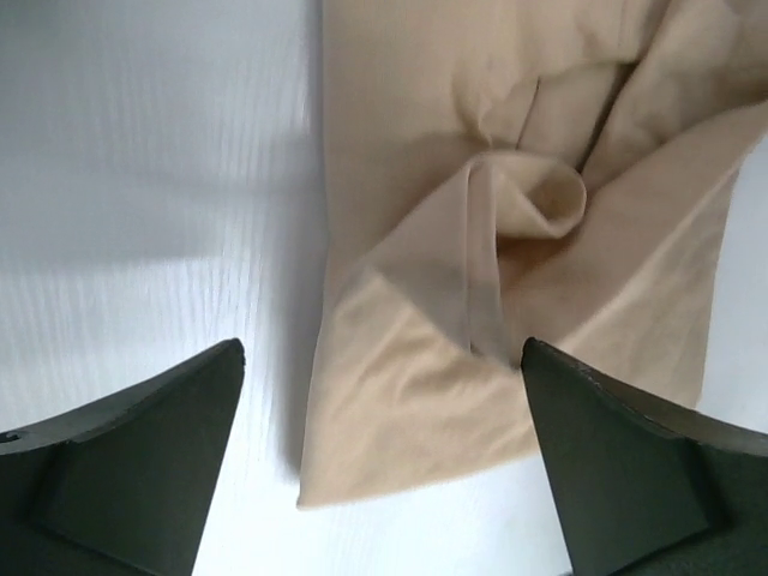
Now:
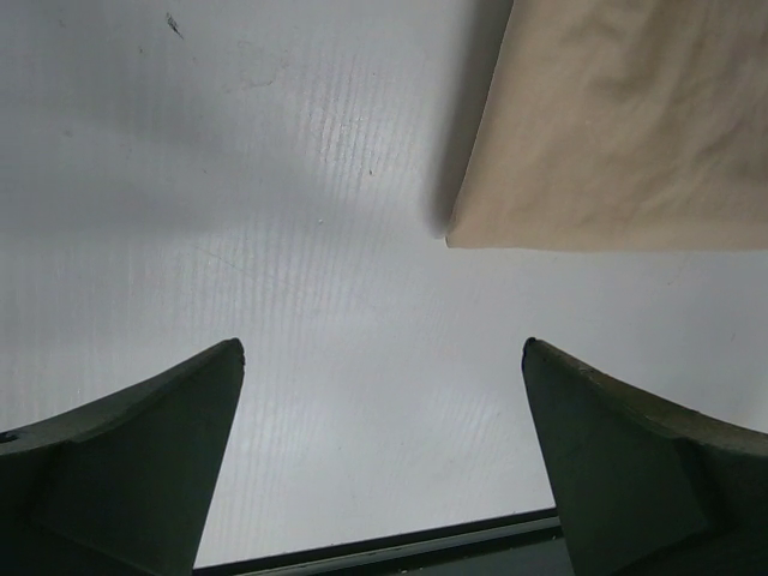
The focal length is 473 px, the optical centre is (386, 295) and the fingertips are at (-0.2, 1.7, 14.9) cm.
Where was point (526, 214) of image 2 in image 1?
[365, 484]
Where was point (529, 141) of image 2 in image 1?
[353, 441]
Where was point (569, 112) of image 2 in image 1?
[389, 410]
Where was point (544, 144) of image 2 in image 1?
[369, 438]
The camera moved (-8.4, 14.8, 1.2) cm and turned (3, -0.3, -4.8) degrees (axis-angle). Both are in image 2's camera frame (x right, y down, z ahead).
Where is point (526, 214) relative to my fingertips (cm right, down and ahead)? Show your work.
In image 1: (365, 484)
Lens distortion: small
With the camera's turn undone = (365, 484) rotated by (-3, 0.3, 4.8) degrees = (350, 511)
Disparity in y = 511 − 214 = 297 px
Pixels from centre = 511 − 295 = 216 px
Depth = (focal length × move down − pixels from centre × move ahead) ÷ disparity = (473 × 14.8 − 216 × 1.2) ÷ 297 = (7000.4 − 259.2) ÷ 297 = 6741.2 ÷ 297 = 22.7 cm
Right of the camera = (x − centre x) × depth ÷ focal length = (526 − 386) × 22.7 ÷ 473 = 6.7 cm
Down from the camera = (y − centre y) × depth ÷ focal length = (214 − 295) × 22.7 ÷ 473 = -3.9 cm
From the fingertips = (right, down, depth) − fingertips = (6.7, -3.9, 22.7) − (-0.2, 1.7, 14.9) = (6.9, -5.6, 7.8) cm
If I closed now, would that point be between the fingertips? no
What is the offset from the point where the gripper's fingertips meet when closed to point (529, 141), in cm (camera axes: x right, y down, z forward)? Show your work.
In image 1: (353, 441)
Lens distortion: small
With the camera's turn undone = (353, 441) rotated by (-3, 0.3, 4.8) degrees = (342, 465)
Disparity in y = 465 − 141 = 324 px
Pixels from centre = 465 − 295 = 170 px
Depth = (focal length × move down − pixels from centre × move ahead) ÷ disparity = (473 × 14.8 − 170 × 1.2) ÷ 324 = (7000.4 − 204) ÷ 324 = 6796.4 ÷ 324 = 21.0 cm
Right of the camera = (x − centre x) × depth ÷ focal length = (529 − 386) × 21.0 ÷ 473 = 6.3 cm
Down from the camera = (y − centre y) × depth ÷ focal length = (141 − 295) × 21.0 ÷ 473 = -6.8 cm
From the fingertips = (right, down, depth) − fingertips = (6.3, -6.8, 21.0) − (-0.2, 1.7, 14.9) = (6.5, -8.5, 6.1) cm
If I closed now, would that point be between the fingertips? no
